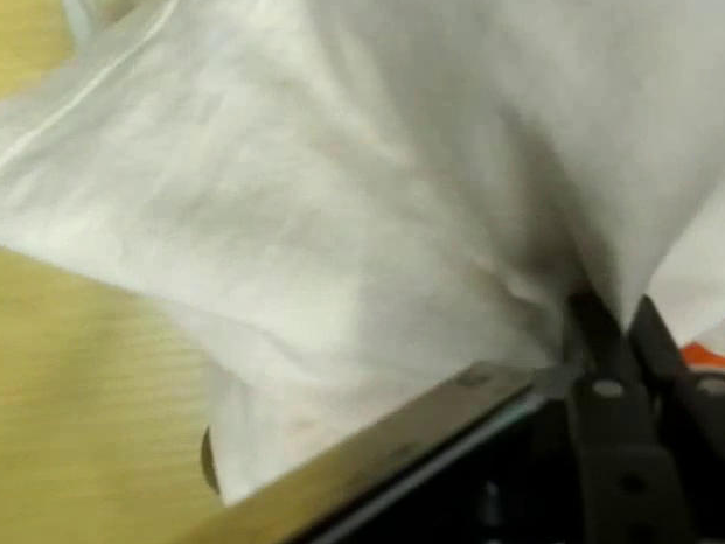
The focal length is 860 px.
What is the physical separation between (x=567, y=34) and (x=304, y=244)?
2.66 inches

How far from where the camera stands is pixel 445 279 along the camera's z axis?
6.81 inches

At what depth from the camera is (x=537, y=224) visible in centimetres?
16.7

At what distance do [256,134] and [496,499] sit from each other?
0.096m

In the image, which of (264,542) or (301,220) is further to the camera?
(301,220)

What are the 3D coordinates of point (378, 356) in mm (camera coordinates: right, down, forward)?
(4, 17, 172)

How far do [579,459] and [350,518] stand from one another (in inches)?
1.09

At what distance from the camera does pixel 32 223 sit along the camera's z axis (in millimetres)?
183

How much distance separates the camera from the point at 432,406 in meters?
0.123

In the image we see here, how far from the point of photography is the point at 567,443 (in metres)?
0.118

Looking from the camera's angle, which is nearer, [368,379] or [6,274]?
[368,379]

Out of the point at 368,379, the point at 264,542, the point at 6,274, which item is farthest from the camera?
the point at 6,274

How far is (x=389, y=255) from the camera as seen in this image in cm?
17.5

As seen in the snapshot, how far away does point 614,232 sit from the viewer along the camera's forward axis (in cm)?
15.6

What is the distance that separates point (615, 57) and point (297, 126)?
0.218 ft

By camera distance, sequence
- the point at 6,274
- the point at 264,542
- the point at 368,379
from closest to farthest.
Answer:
1. the point at 264,542
2. the point at 368,379
3. the point at 6,274

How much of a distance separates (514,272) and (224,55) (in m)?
0.075

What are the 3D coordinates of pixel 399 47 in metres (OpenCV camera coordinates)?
(0.008, -0.046, 0.176)

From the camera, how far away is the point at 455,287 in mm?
172

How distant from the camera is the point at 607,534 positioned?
8.6 centimetres

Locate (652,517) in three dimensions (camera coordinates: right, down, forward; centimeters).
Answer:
(3.1, 2.6, 8.9)

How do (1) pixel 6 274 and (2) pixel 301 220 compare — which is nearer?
(2) pixel 301 220

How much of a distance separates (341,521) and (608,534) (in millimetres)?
30
